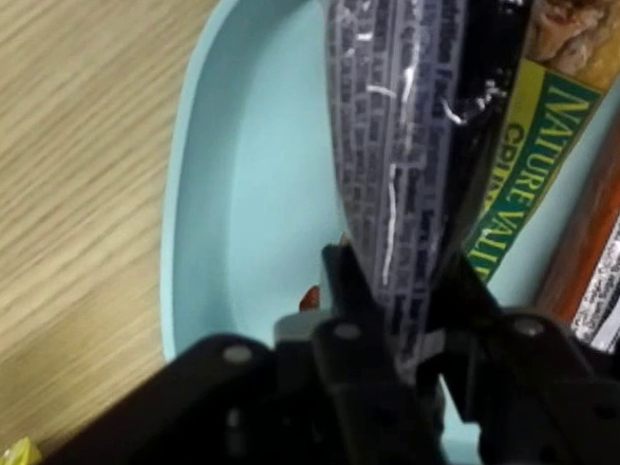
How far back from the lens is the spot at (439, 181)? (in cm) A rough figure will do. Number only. 13
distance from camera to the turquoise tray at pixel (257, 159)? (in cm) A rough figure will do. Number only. 23
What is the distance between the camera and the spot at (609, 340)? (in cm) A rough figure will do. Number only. 22
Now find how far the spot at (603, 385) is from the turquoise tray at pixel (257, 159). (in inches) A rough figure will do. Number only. 6
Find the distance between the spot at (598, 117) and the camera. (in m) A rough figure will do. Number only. 0.22
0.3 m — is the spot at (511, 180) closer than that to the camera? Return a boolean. True
